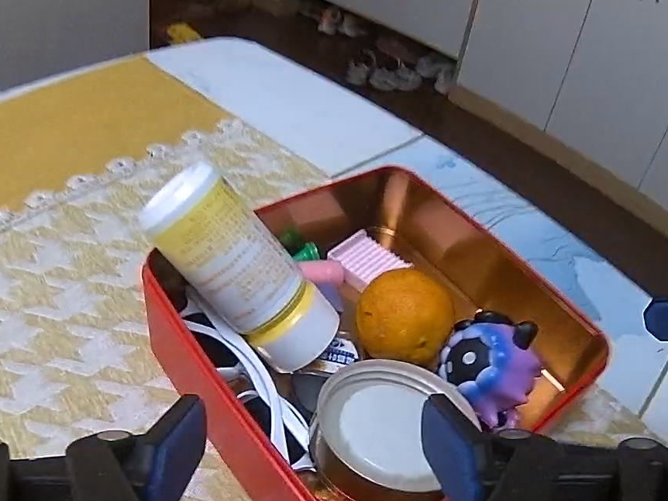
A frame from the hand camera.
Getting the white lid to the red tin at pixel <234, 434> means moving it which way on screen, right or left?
left
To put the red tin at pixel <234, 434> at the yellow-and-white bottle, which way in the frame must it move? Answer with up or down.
up
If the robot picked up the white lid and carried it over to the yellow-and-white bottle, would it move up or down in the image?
up
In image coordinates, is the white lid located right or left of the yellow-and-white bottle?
right
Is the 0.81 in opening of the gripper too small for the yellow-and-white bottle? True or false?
true
